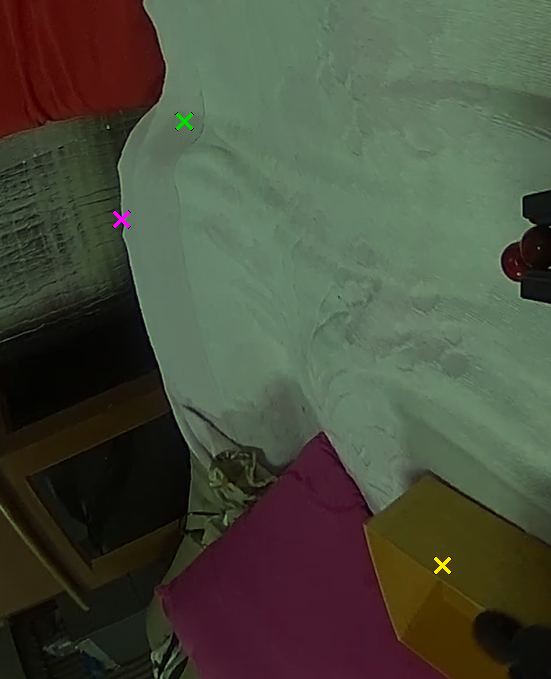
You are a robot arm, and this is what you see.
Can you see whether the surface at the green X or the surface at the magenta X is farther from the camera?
The surface at the magenta X

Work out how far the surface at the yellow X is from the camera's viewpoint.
32.0 cm

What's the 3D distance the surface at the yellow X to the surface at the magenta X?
89.9 cm

